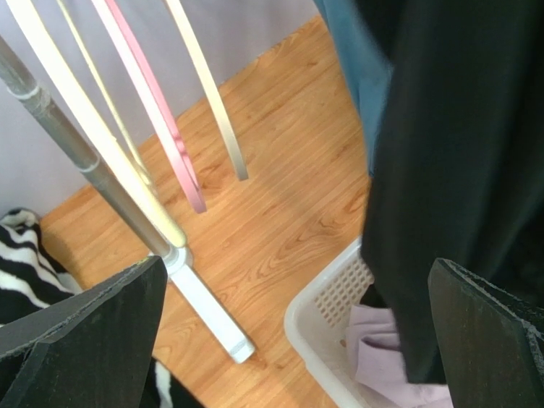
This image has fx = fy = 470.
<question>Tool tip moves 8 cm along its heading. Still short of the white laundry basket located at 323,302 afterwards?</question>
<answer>yes</answer>
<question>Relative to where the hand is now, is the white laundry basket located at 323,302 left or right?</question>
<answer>right</answer>
